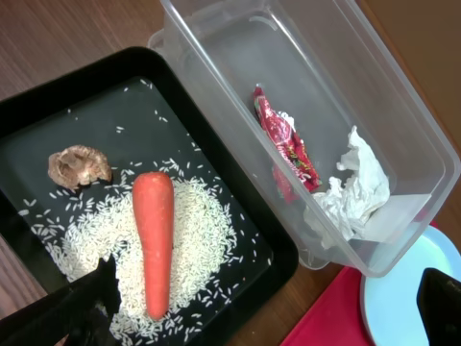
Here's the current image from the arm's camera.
Along the direction of approach, how far does the black tray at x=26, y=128 lie ahead of the tips? Tell me briefly. -> 7.7 inches from the fingertips.
How far apart sideways are the gripper tips and the black tray, and in what direction? Answer in a sentence. -> That's 8.6 inches left.
Find the left/right offset of the carrot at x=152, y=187 relative to the tips of the gripper. Tell me briefly. -> About 4.1 inches left.
What direction, left or right, puts the gripper in line with the white tissue at x=349, y=202? Answer in a sentence. -> The answer is right.
Along the line the hand is pointing, how far ahead of the fingertips does the carrot lie? Tell me briefly. -> Roughly 6.7 inches.
How far ahead of the fingertips is the white tissue at x=349, y=202, measured along the gripper's pointing direction? Tell me briefly. -> Close to 8.5 inches.
